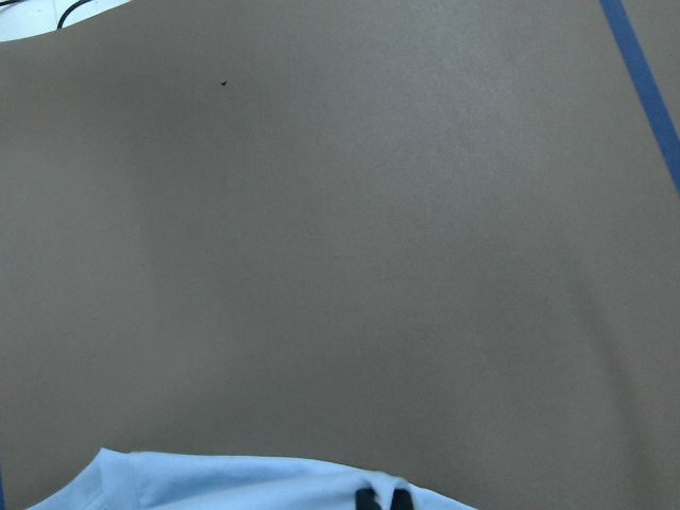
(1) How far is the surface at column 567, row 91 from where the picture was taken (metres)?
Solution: About 0.257 m.
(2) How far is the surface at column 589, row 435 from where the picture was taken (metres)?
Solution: About 0.228 m.
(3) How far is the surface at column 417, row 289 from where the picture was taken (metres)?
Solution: About 0.255 m.
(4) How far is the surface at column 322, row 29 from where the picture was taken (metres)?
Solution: About 0.290 m.
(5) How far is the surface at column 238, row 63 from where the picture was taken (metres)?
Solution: About 0.297 m.
